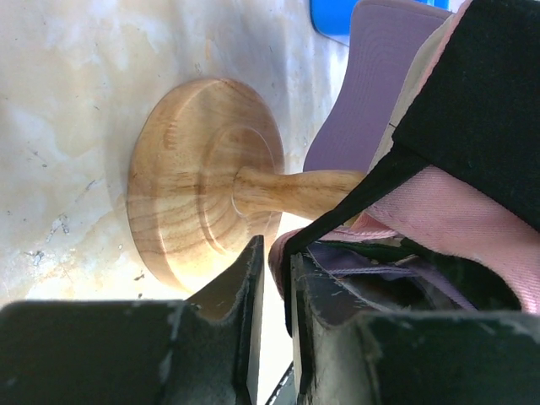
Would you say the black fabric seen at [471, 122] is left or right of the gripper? Right
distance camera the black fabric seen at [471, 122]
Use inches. 4.0 in
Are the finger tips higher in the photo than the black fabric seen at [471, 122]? No
